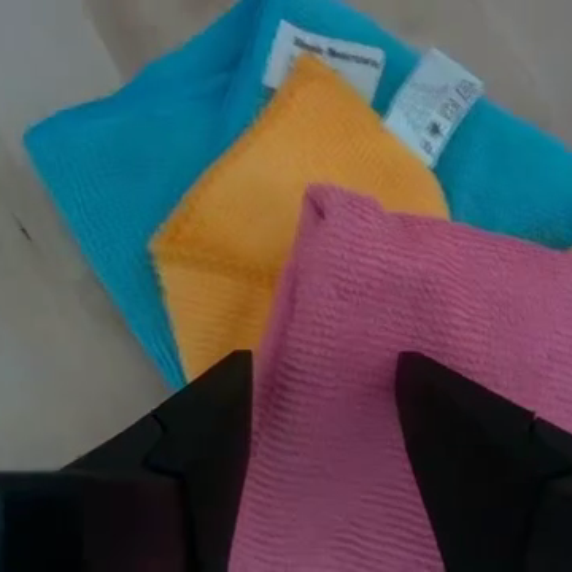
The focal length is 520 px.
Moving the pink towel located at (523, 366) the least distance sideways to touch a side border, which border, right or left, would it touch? right
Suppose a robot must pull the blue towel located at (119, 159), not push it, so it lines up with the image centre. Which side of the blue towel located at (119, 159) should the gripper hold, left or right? right
